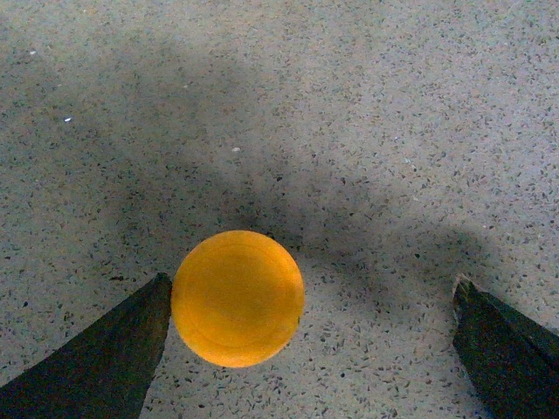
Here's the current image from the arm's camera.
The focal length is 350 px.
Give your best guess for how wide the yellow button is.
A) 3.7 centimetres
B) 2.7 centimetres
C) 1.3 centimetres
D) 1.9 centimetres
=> A) 3.7 centimetres
